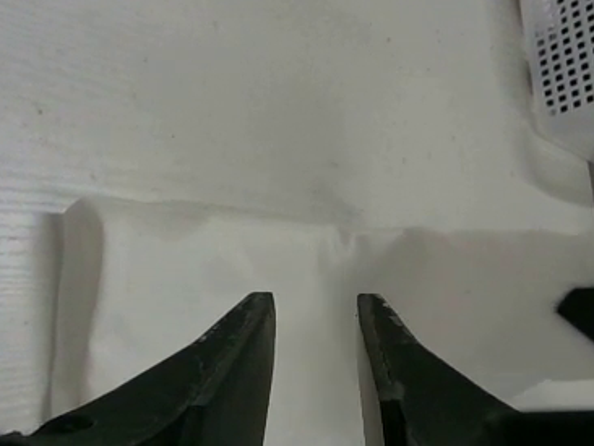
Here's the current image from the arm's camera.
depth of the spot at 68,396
Relative to the camera, the spot at 68,396 sits at a depth of 22.7 centimeters.
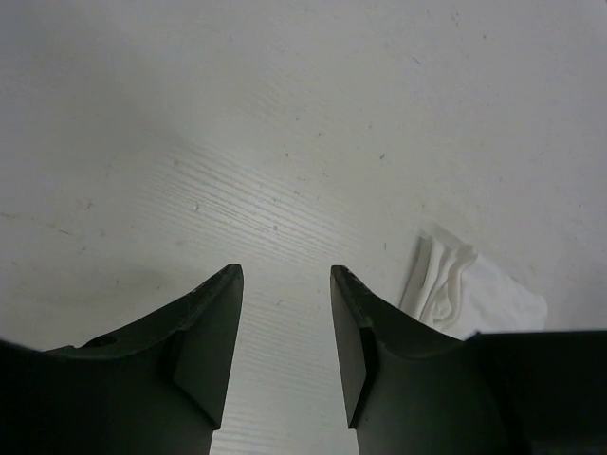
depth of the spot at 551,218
Relative to the camera, the spot at 551,218 sits at a depth of 39.1 centimeters.
